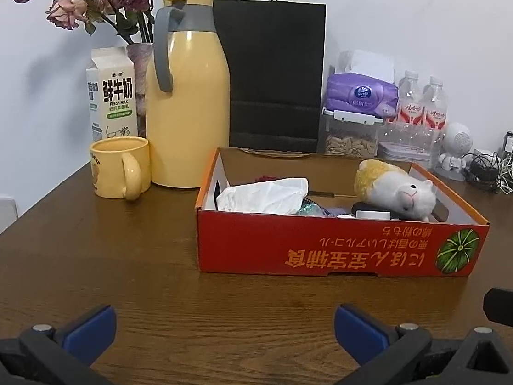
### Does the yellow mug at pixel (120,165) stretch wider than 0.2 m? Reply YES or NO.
NO

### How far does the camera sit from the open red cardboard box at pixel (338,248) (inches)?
12.5

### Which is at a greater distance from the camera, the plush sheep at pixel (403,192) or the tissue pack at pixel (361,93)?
tissue pack

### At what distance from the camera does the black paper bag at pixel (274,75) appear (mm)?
587

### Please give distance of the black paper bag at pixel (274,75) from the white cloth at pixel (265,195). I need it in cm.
33.3

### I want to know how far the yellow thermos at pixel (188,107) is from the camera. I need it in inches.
19.1

